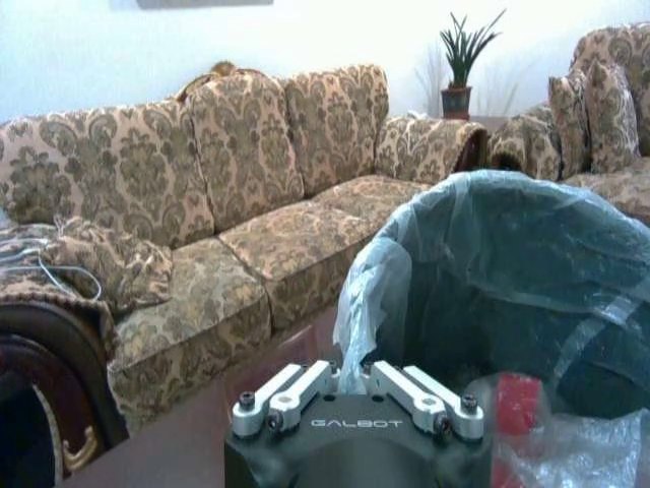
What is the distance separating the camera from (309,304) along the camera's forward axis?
134.4 cm

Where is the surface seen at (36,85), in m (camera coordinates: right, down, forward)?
(-1.313, -0.537, 1.486)

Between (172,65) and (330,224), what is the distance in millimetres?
1103

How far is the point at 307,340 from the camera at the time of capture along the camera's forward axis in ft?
2.809

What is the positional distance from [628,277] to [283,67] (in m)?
2.173

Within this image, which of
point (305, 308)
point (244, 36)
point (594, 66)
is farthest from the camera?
point (244, 36)

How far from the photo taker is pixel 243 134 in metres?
1.747

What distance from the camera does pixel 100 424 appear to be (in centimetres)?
102.8

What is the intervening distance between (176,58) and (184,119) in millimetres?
366

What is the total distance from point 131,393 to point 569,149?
208.8 cm

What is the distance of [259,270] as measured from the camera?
1.321 m

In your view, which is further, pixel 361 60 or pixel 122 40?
pixel 361 60

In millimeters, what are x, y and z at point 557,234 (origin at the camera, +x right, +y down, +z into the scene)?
(172, -6, 247)

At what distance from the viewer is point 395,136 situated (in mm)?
2120

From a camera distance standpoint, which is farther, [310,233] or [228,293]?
[310,233]

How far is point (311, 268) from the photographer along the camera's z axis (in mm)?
1318

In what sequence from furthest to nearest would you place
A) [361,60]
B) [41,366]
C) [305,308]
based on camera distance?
[361,60] > [305,308] > [41,366]

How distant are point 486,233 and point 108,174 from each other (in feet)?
5.242

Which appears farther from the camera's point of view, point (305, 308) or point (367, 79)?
point (367, 79)

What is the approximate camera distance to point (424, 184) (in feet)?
6.159

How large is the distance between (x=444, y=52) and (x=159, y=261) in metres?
2.783

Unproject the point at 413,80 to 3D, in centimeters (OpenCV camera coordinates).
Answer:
(73.8, -106.7, 285.0)

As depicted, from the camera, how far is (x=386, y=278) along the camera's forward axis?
23.0 cm
